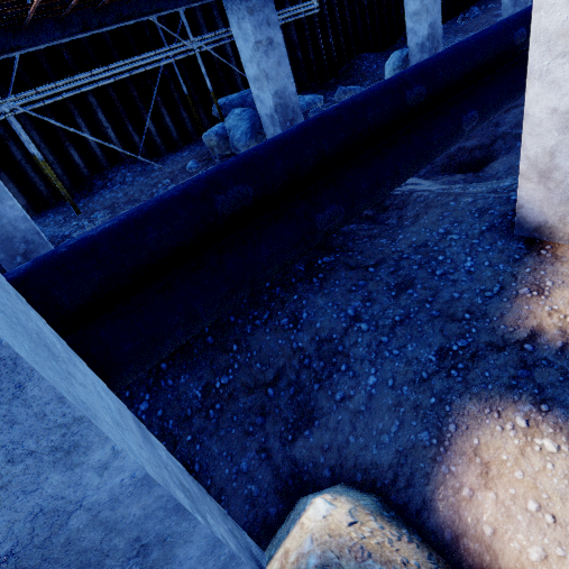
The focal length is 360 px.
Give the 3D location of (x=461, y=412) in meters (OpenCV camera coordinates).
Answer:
(1.63, 1.16, 3.24)

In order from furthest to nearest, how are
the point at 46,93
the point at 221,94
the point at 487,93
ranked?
the point at 221,94 → the point at 46,93 → the point at 487,93

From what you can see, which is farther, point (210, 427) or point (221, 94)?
point (221, 94)

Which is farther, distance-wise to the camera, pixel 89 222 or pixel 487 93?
pixel 89 222

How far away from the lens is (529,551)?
2.52m

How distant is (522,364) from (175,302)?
3.35 m

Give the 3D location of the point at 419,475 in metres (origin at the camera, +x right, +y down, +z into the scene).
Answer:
(1.18, 1.66, 3.14)

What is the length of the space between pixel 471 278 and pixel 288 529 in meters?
3.19

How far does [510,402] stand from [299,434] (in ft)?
6.84

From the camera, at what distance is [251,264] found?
3.87 metres

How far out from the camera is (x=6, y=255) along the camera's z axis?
5068mm

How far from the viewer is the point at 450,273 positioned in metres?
4.29

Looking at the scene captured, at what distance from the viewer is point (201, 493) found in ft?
7.34

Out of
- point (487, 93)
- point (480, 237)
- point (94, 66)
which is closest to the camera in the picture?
point (480, 237)

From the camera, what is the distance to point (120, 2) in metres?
5.03

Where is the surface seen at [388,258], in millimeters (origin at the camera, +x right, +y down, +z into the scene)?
(1417, -353, 4744)

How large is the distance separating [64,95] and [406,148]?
6.57 meters

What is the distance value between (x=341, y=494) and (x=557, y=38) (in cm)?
436

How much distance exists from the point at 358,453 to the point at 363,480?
23cm

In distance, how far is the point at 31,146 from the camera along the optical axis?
703 cm

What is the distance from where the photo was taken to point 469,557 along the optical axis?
107 inches

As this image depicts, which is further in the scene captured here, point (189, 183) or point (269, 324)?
point (269, 324)

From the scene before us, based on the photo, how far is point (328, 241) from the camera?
519cm
